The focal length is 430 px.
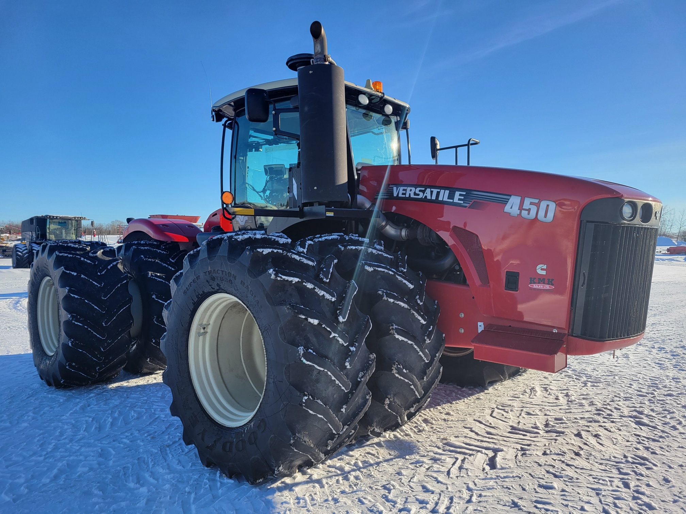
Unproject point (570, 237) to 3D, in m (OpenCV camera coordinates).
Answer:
(1.21, -0.10, 2.30)

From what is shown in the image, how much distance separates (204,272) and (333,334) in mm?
973

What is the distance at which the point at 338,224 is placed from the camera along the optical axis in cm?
317

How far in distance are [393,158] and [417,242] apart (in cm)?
134

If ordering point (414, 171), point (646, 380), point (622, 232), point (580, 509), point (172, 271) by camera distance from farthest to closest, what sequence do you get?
point (172, 271) → point (646, 380) → point (414, 171) → point (622, 232) → point (580, 509)

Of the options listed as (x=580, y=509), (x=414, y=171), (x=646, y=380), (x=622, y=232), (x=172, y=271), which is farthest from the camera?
(x=172, y=271)

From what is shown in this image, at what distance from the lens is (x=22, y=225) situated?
2194 centimetres

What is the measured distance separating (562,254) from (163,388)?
3483 millimetres

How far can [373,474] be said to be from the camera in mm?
2350

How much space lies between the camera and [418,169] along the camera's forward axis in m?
2.83

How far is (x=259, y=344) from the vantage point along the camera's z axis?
305cm

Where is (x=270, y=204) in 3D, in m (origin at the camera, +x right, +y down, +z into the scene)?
(-0.61, -0.44, 3.65)

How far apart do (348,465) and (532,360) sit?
116 centimetres

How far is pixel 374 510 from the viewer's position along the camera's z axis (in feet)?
6.64

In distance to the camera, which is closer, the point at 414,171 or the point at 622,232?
the point at 622,232

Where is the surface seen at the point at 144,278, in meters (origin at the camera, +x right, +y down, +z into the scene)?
(-1.97, 0.22, 4.29)

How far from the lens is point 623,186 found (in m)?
2.55

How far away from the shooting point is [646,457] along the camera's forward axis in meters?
2.45

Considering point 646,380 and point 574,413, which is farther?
point 646,380

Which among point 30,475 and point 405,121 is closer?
point 30,475

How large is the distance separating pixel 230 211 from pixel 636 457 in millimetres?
3231

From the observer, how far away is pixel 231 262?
2.41 meters

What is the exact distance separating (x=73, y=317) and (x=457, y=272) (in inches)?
129
